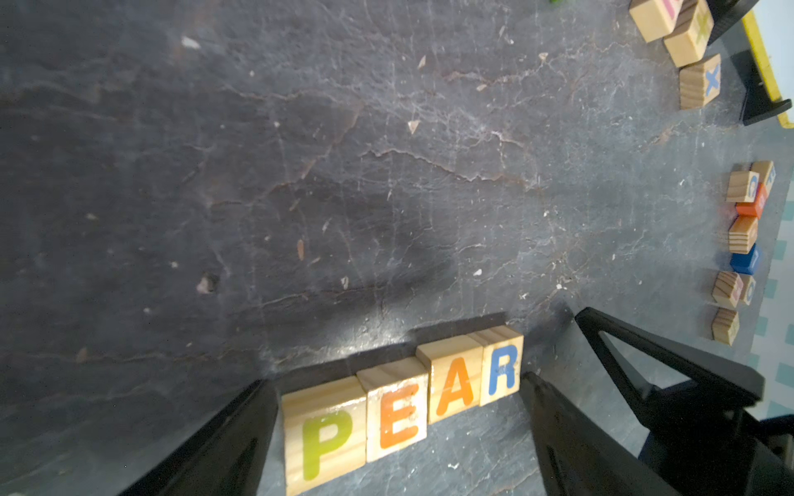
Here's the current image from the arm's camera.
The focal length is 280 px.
Is the light-wood letter block at (324, 410) less than 2.8 inches from the gripper's fingertips? Reply YES or NO.
YES
